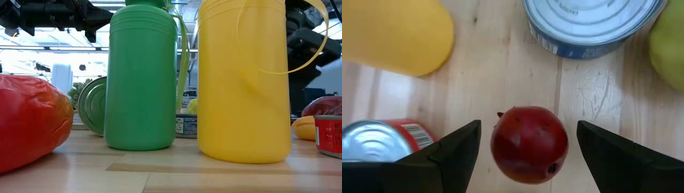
Where does the blue-labelled can at (x=593, y=21) sit, left or right, with respect to the gripper? Right, that's it.
Where does the red-labelled can at (x=381, y=142) sit, left or right, with respect to the gripper? Left, that's it.
Where does the green fruit at (x=668, y=48) sit, left or right, with respect to the gripper? Right, that's it.
